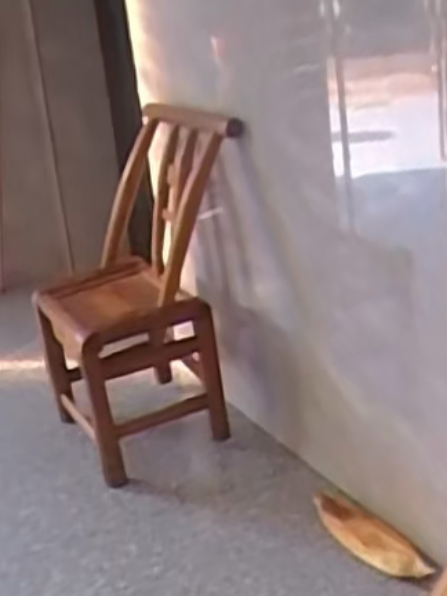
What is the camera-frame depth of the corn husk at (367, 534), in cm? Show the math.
Edge pixels: (313, 497), (431, 576)
Real size parallel to the image plane ≈ 21.5 cm
Size in the image = sqrt((431 - 313)^2 + (576 - 497)^2) = 142 px
Focal length ≈ 890 px
Distance = focal length * real size / size in the image = 890 * 21.5 / 142 = 134.8 cm
